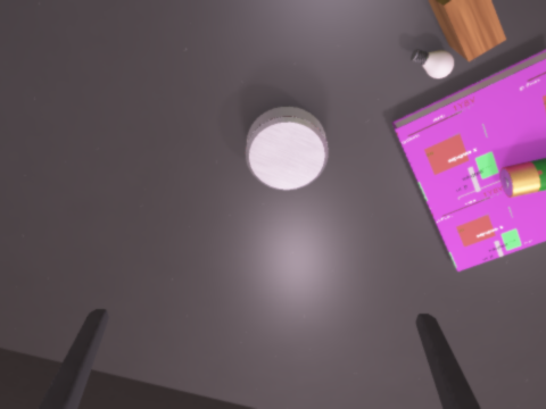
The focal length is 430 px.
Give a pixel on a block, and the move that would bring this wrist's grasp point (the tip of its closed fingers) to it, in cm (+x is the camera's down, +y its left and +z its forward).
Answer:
[469, 25], offset (-17.8, -16.2, 22.9)

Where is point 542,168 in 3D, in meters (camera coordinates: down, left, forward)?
(-0.036, -0.269, 0.439)

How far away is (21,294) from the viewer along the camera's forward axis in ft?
2.003

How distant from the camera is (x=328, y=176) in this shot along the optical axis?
49.5cm

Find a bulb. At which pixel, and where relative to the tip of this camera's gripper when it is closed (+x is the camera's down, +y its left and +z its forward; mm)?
[433, 61], offset (-163, -151, 275)

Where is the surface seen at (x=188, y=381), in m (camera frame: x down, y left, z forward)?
(0.298, 0.143, 0.726)

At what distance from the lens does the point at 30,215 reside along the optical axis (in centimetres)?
53.0

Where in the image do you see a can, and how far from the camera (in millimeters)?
(287,148), 436 millimeters

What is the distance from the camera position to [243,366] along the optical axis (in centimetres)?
70.1

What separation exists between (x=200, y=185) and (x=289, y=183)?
11.1 cm

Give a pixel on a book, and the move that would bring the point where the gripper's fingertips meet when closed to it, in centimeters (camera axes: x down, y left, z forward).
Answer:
(474, 155), offset (-8.4, -21.5, 33.4)

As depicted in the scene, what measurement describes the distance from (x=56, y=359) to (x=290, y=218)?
0.472 meters

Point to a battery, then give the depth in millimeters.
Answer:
[539, 175], 438 millimeters

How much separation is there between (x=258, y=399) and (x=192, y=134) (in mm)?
510

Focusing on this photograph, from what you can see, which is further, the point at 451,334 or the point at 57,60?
the point at 451,334

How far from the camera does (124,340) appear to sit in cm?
66.6

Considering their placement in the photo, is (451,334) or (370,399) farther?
(370,399)

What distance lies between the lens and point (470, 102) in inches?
16.78

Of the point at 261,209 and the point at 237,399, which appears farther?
the point at 237,399

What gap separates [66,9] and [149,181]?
0.628ft

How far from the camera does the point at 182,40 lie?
410mm

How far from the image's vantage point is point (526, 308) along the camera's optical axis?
61.7 cm
